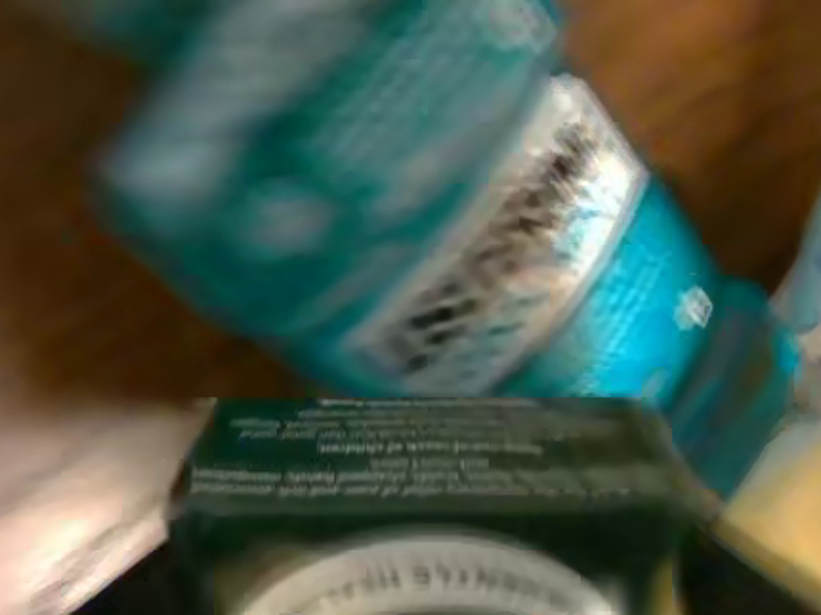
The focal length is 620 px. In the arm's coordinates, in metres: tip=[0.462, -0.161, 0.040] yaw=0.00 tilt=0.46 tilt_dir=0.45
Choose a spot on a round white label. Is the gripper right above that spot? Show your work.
Round white label: at (428, 572)
Going straight down, the gripper lands at: (420, 568)
Gap right in the picture ≈ -0.005 m
Gap up in the picture ≈ 0.009 m
Picture right, in the arm's axes = (cos(yaw), sin(yaw)) = (cos(0.00), sin(0.00)) = (1.000, 0.000)
Picture up, in the arm's axes = (-sin(yaw), cos(yaw)) = (0.000, 1.000)
Move = gap right × picture right + gap up × picture up = -0.005 × (1.000, 0.000) + 0.009 × (0.000, 1.000) = (-0.005, 0.009) m
New position = tip + move = (0.462, -0.161) + (-0.005, 0.009) = (0.457, -0.152) m
Distance to move = √((-0.005)² + 0.009²) = 0.010 m
Lined up (within 0.02 m)? 0.010 < 0.02, so yes
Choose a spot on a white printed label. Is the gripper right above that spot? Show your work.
White printed label: at (508, 233)
Going straight down, the gripper lands at: (420, 568)
Gap right in the picture ≈ 0.017 m
Gap up in the picture ≈ 0.050 m
Picture right, in the arm's axes = (cos(yaw), sin(yaw)) = (cos(0.00), sin(0.00)) = (1.000, 0.000)
Picture up, in the arm's axes = (-sin(yaw), cos(yaw)) = (0.000, 1.000)
Move = gap right × picture right + gap up × picture up = 0.017 × (1.000, 0.000) + 0.050 × (0.000, 1.000) = (0.017, 0.050) m
New position = tip + move = (0.462, -0.161) + (0.017, 0.050) = (0.479, -0.111) m
Distance to move = √(0.017² + 0.050²) = 0.053 m
Lined up (within 0.02 m)? 0.053 ≥ 0.02, so no
